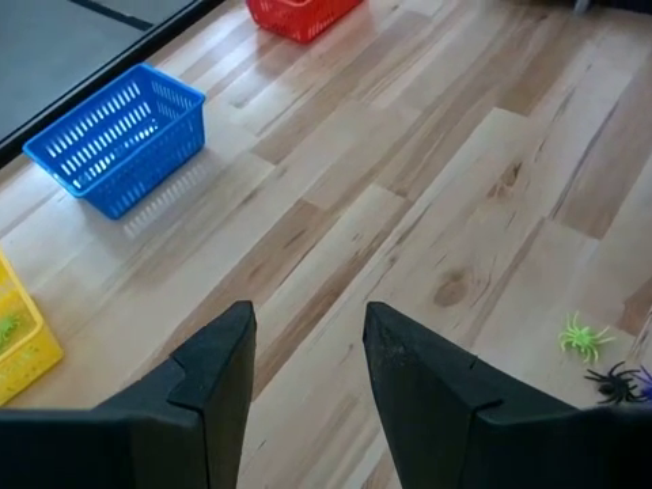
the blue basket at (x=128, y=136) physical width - 166 mm
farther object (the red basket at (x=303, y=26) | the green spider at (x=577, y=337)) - the red basket
